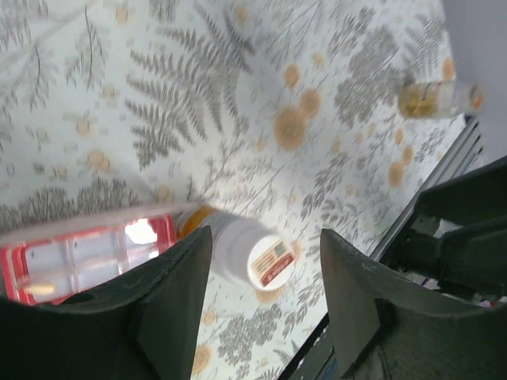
> How far is the bottle at pixel column 446, row 99 laterally from where the fingertips are?
Something like 0.234 m right.
> How far must you still advance to be level with the bottle at pixel column 446, row 99?
Looks like 0.300 m.
